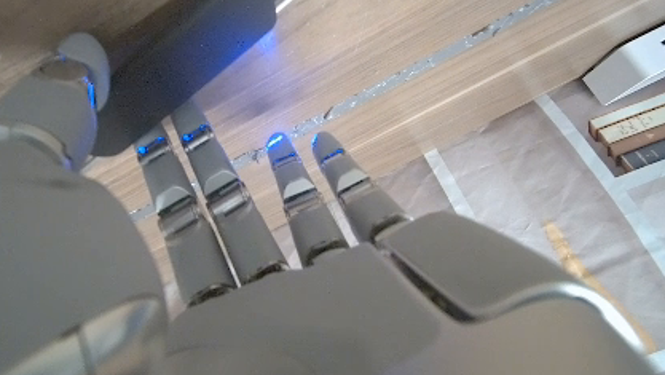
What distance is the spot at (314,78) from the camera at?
Around 8.2 in
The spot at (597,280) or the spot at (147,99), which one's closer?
The spot at (147,99)
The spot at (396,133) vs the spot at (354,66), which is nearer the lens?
The spot at (354,66)
